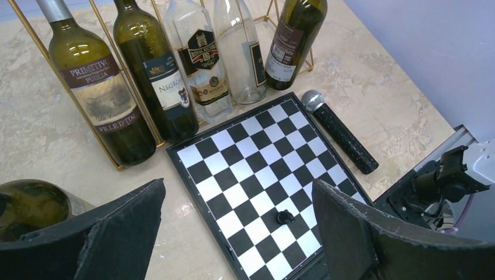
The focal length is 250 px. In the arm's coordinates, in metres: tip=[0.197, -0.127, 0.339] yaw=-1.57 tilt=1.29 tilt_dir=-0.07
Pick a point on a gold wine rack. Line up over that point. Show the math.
Gold wine rack: pixel (23, 20)
Going straight down, the gripper lands at: (199, 234)
Offset right in the image ≈ -0.258 m
Offset up in the image ≈ 0.240 m
Image right, in the arm's axes = (cos(yaw), sin(yaw)) = (cos(-1.57), sin(-1.57)) = (0.001, -1.000)
Image up, in the arm's axes = (-sin(yaw), cos(yaw)) = (1.000, 0.001)
Move = offset right × image right + offset up × image up = -0.258 × (0.001, -1.000) + 0.240 × (1.000, 0.001) = (0.240, 0.258) m
Goal = tip + move = (0.197, -0.127) + (0.240, 0.258) = (0.437, 0.131) m
Length of the move = √(0.240² + 0.258²) = 0.352 m
Lined up before moving (within 0.02 m)? 0.352 ≥ 0.02, so no
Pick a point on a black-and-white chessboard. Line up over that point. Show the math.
Black-and-white chessboard: pixel (250, 164)
Going straight down, the gripper lands at: (199, 234)
Offset right in the image ≈ 0.085 m
Offset up in the image ≈ 0.128 m
Image right, in the arm's axes = (cos(yaw), sin(yaw)) = (cos(-1.57), sin(-1.57)) = (0.001, -1.000)
Image up, in the arm's axes = (-sin(yaw), cos(yaw)) = (1.000, 0.001)
Move = offset right × image right + offset up × image up = 0.085 × (0.001, -1.000) + 0.128 × (1.000, 0.001) = (0.128, -0.085) m
Goal = tip + move = (0.197, -0.127) + (0.128, -0.085) = (0.325, -0.212) m
Length of the move = √(0.128² + (-0.085)²) = 0.154 m
Lined up before moving (within 0.02 m)? 0.154 ≥ 0.02, so no
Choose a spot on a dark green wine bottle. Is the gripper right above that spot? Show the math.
Dark green wine bottle: pixel (303, 14)
Going straight down, the gripper lands at: (199, 234)
Offset right in the image ≈ 0.123 m
Offset up in the image ≈ 0.317 m
Image right, in the arm's axes = (cos(yaw), sin(yaw)) = (cos(-1.57), sin(-1.57)) = (0.001, -1.000)
Image up, in the arm's axes = (-sin(yaw), cos(yaw)) = (1.000, 0.001)
Move = offset right × image right + offset up × image up = 0.123 × (0.001, -1.000) + 0.317 × (1.000, 0.001) = (0.317, -0.123) m
Goal = tip + move = (0.197, -0.127) + (0.317, -0.123) = (0.514, -0.250) m
Length of the move = √(0.317² + (-0.123)²) = 0.340 m
Lined up (within 0.02 m)? 0.340 ≥ 0.02, so no
